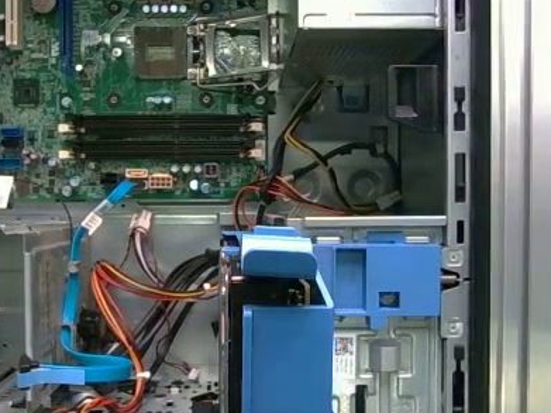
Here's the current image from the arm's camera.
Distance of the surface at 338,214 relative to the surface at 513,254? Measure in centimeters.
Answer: around 16.6 centimeters
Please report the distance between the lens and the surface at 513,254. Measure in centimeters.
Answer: around 48.6 centimeters
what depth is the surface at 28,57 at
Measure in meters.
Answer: around 0.434 meters
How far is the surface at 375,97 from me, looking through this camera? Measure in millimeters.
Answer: around 466 millimeters
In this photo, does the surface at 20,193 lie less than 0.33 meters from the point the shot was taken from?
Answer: no
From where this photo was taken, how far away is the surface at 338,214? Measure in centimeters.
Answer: around 43.1 centimeters
